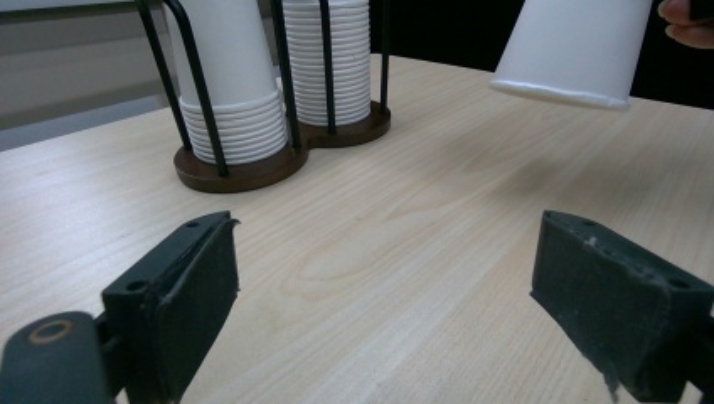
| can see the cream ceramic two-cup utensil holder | no |
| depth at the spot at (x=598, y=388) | 0.13 metres |
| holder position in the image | (x=245, y=169) |
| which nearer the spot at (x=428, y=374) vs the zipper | no zipper visible |
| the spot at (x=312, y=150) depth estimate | 0.31 metres |
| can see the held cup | yes |
